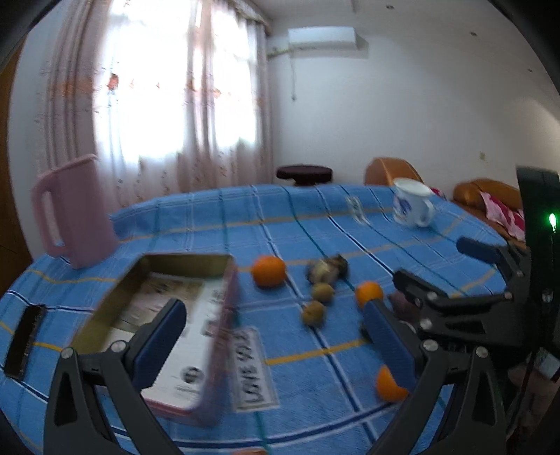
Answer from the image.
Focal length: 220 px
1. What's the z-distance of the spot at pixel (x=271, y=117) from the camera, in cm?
Close to 229.4 cm.
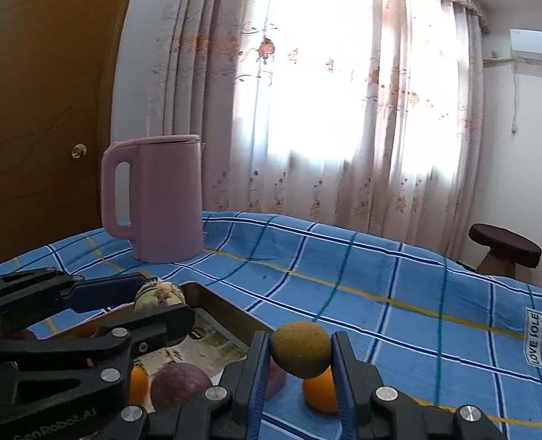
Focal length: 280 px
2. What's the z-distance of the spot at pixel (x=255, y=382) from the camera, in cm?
Close to 8.0 cm.
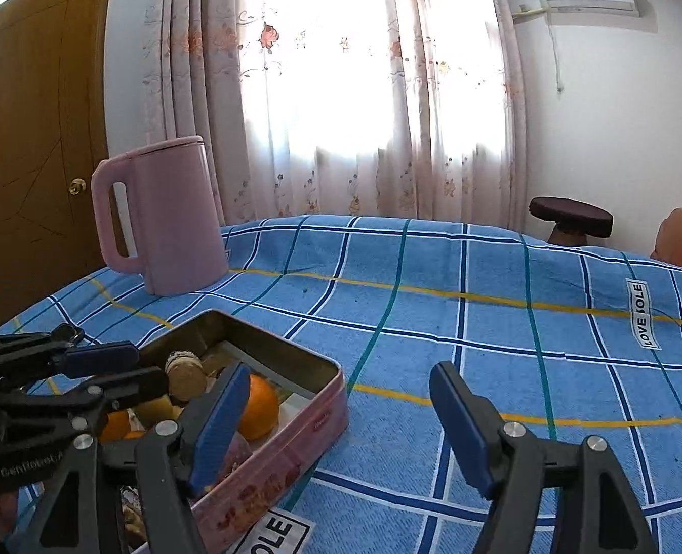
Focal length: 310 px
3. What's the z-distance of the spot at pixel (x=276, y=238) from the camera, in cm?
Close to 46.1 cm.
